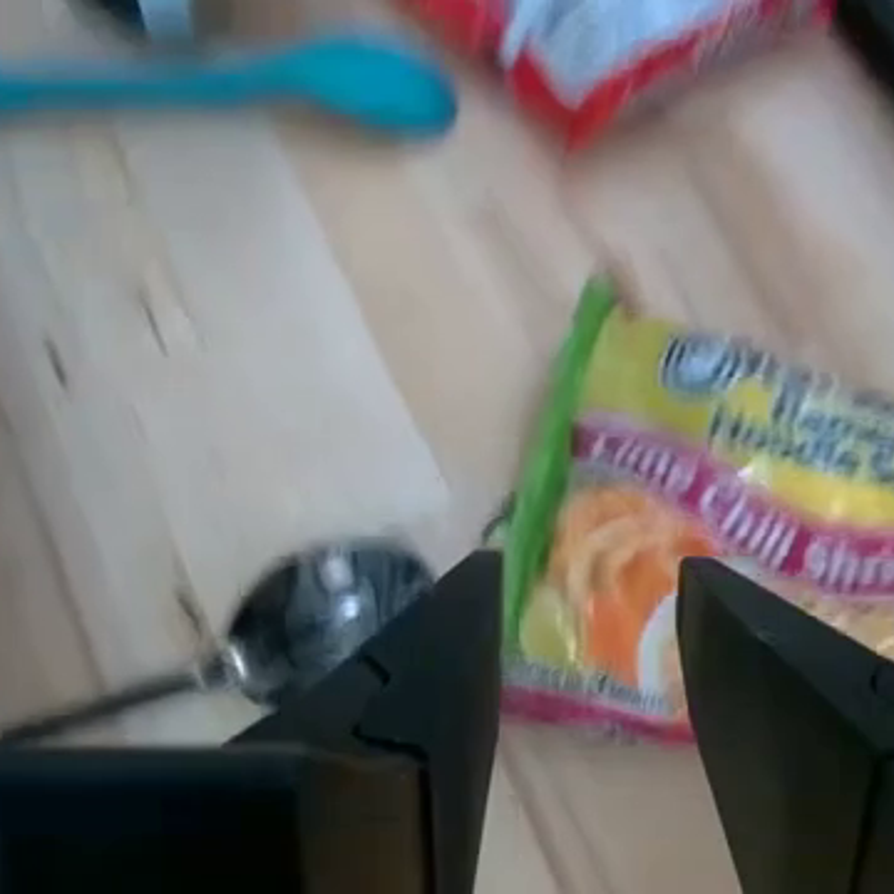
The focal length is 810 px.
[INFO] fingertip-to-lime chili ramen noodle packet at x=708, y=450 distance: 4.2 inches
[INFO] required lateral move for the dark metal spoon at x=338, y=587: left
[INFO] remaining fingertip advance to the dark metal spoon at x=338, y=587: 2.9 inches
